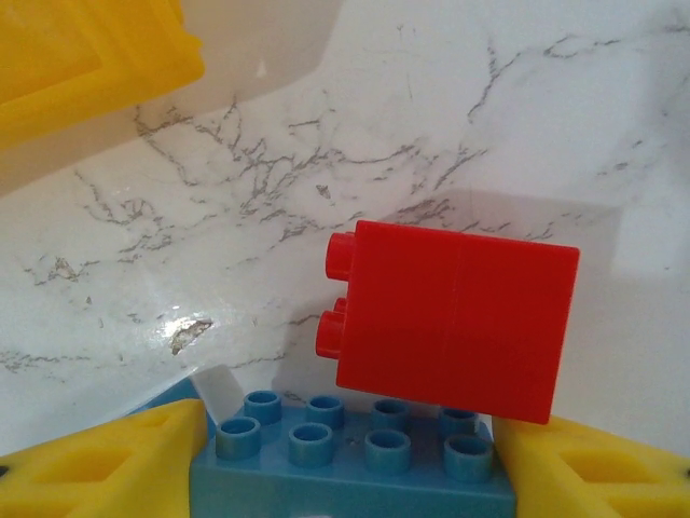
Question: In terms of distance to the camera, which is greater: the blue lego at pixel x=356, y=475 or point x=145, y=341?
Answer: Point x=145, y=341.

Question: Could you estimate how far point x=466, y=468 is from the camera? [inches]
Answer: 3.1 in.

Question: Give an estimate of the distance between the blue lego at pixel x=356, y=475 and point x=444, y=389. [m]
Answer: ~0.025 m

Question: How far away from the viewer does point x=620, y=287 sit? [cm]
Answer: About 9.9 cm from the camera.

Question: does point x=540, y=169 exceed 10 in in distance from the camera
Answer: No.

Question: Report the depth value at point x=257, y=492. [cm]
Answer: Point x=257, y=492 sits about 8.2 cm away.

